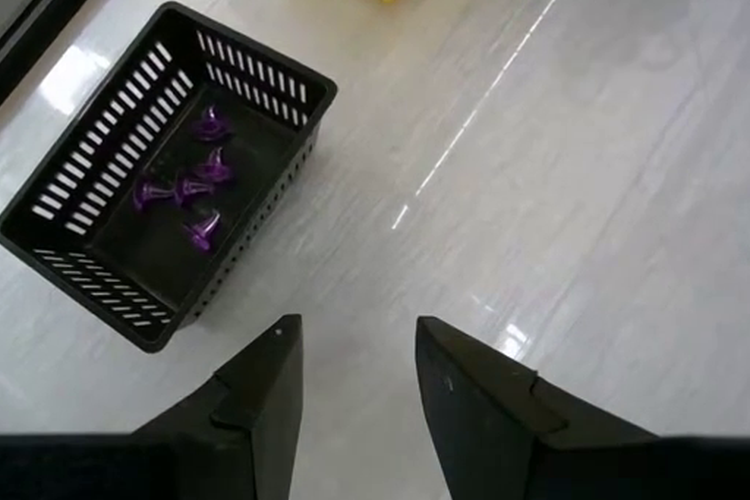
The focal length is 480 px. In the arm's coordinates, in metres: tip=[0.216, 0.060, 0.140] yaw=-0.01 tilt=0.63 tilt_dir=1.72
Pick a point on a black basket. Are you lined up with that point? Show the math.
Black basket: at (116, 255)
Spot straight below the gripper: (369, 364)
Gap right in the picture ≈ -0.146 m
Gap up in the picture ≈ 0.063 m
Picture right, in the arm's axes = (cos(yaw), sin(yaw)) = (cos(-0.01), sin(-0.01)) = (1.000, -0.010)
Picture up, in the arm's axes = (-sin(yaw), cos(yaw)) = (0.010, 1.000)
Move = gap right × picture right + gap up × picture up = -0.146 × (1.000, -0.010) + 0.063 × (0.010, 1.000) = (-0.145, 0.064) m
Goal = tip + move = (0.216, 0.060) + (-0.145, 0.064) = (0.071, 0.124) m
Distance to move = √((-0.145)² + 0.064²) = 0.158 m
Lined up (within 0.02 m)? 0.158 ≥ 0.02, so no
